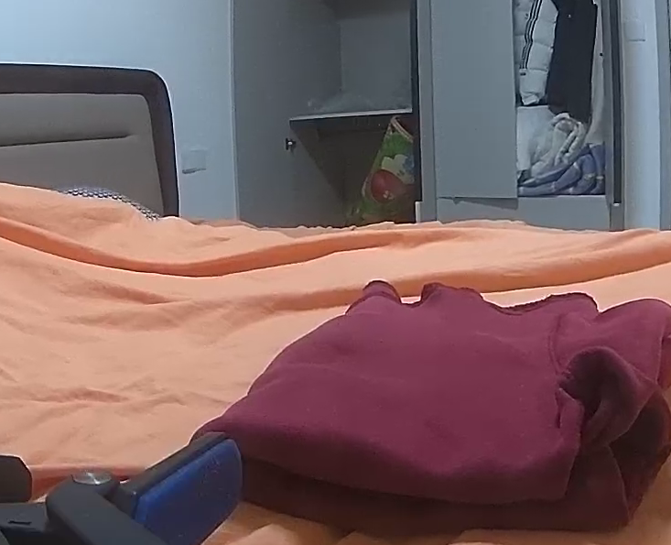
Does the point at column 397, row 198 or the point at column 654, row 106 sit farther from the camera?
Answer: point at column 397, row 198
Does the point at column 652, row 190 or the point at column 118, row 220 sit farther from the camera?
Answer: point at column 652, row 190
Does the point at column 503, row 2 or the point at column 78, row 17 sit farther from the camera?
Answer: point at column 503, row 2
